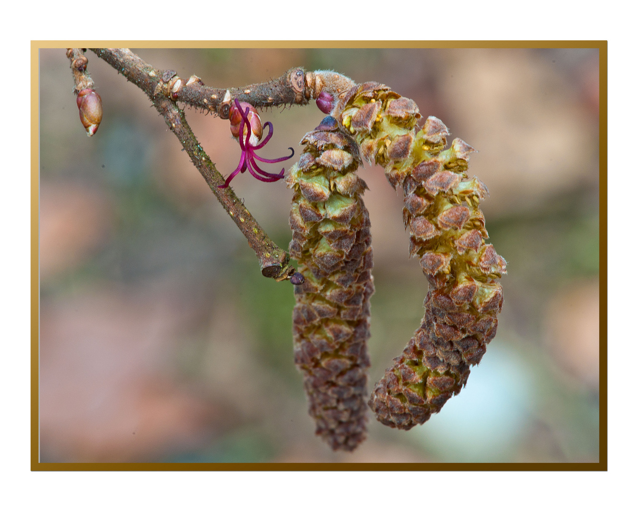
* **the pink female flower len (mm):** 10
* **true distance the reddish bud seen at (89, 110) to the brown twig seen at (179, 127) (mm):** 12
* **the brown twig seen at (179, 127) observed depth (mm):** 96
